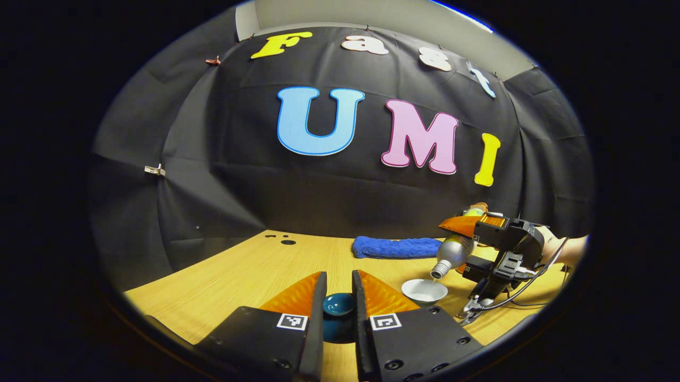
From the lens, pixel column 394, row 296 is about 0.084 metres away.
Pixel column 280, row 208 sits 0.618 metres from the camera.
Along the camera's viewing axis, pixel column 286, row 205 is 0.616 metres out.
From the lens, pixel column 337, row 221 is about 0.637 metres away.
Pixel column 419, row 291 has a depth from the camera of 0.210 metres.
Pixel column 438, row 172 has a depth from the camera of 0.608 metres.
